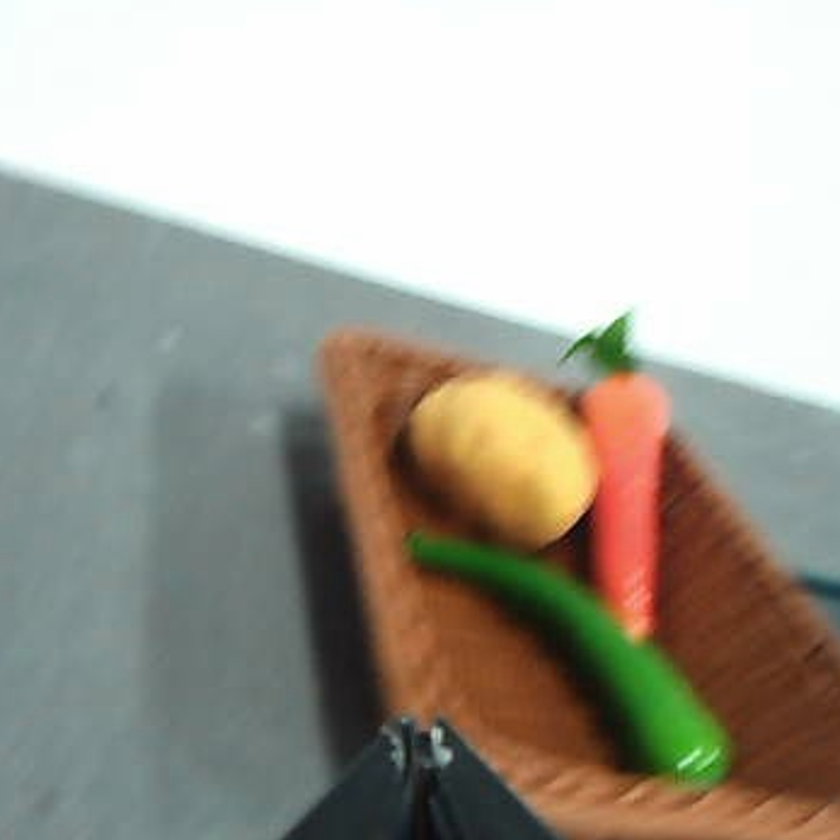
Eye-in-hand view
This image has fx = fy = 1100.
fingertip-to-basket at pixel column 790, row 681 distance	327 millimetres.
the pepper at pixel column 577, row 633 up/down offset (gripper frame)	Down 111 millimetres.
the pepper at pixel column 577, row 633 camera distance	419 millimetres.
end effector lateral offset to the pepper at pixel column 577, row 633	Right 59 millimetres.
